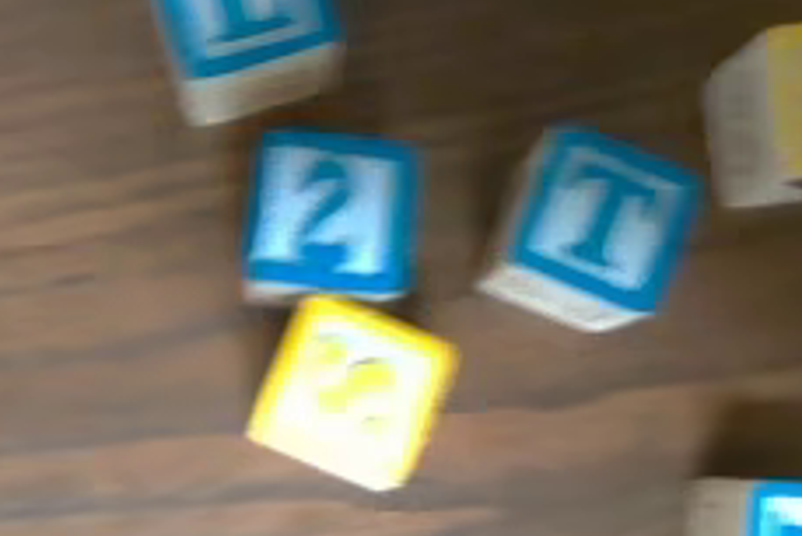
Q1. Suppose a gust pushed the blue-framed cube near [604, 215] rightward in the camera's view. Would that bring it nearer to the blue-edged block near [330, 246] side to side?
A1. no

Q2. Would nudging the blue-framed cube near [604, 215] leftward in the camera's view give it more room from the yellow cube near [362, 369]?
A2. no

